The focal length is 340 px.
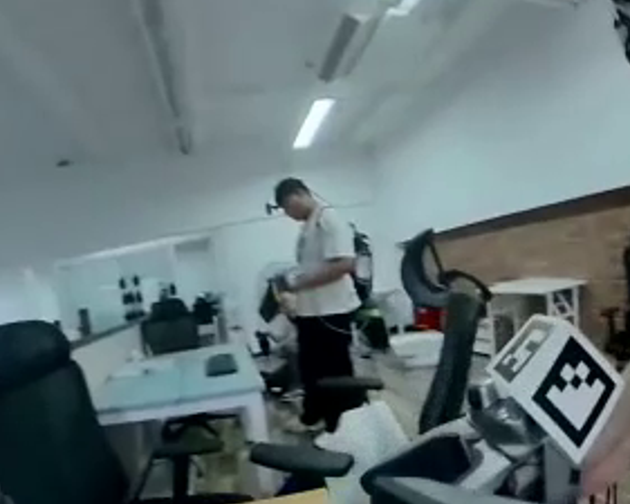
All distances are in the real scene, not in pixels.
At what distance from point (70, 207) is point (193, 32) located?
315.2 cm

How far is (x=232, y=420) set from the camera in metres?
2.470

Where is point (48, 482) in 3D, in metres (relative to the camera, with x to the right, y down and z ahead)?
(-0.590, 0.534, 0.497)

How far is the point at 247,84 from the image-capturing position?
3735mm

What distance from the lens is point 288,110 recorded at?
4496 mm

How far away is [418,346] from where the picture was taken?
3.506m

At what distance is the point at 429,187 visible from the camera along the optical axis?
181.41 inches

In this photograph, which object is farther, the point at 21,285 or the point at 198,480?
the point at 21,285

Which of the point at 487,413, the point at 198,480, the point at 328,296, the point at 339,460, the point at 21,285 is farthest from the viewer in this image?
the point at 21,285

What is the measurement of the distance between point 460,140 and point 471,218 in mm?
860

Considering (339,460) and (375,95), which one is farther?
(375,95)

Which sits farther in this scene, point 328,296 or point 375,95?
point 375,95

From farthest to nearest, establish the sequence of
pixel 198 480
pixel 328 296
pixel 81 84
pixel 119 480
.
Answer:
pixel 81 84 → pixel 328 296 → pixel 198 480 → pixel 119 480

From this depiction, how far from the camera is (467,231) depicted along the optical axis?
4.078 meters

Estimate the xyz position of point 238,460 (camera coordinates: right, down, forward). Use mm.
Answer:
(-411, 1312, 1854)

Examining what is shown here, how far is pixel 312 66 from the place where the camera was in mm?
3676

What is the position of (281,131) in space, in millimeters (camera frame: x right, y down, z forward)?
(-420, -1748, 4981)

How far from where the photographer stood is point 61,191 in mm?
4093

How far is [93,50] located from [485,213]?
4.088m

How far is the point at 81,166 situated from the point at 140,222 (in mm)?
1251

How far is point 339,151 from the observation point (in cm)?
546.0

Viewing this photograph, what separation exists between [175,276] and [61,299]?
1.906 metres

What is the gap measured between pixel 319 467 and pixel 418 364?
10.217 ft
